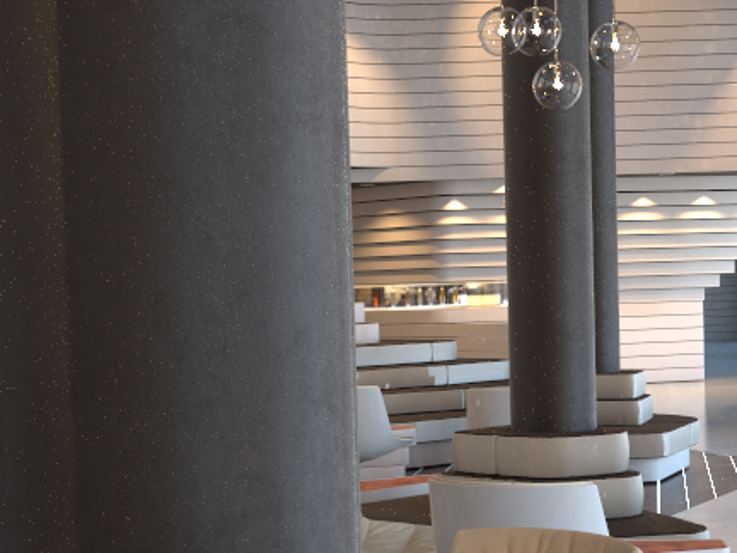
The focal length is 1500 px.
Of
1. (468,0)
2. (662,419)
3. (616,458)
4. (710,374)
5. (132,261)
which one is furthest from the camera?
(710,374)

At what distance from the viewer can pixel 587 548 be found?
346 cm

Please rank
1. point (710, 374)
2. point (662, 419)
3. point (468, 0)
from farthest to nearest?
point (710, 374)
point (468, 0)
point (662, 419)

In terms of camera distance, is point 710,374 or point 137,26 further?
point 710,374

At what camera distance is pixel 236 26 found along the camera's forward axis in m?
1.23

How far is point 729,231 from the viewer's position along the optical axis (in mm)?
20200

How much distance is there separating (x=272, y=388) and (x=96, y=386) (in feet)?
0.48

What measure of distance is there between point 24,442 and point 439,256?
719 inches

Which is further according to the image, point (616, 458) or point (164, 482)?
point (616, 458)

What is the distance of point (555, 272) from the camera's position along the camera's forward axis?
646 cm

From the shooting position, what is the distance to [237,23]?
1.23 metres

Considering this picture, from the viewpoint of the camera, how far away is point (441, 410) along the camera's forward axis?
11916 mm

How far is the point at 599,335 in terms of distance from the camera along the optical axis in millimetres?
10797

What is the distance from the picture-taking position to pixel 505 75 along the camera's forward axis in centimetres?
660

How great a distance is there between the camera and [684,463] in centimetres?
1076

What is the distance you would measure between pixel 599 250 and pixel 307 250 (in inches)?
381

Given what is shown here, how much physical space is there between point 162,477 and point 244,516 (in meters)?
0.08

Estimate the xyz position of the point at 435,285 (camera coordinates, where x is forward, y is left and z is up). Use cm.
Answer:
(2001, -89, -13)

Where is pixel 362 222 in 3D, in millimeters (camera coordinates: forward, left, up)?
(19972, 84, 701)

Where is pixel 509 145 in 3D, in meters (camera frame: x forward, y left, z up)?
(6.58, -0.61, 0.56)

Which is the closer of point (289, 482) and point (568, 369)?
point (289, 482)

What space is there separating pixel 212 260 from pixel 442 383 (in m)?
11.2

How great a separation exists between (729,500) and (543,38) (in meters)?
4.81
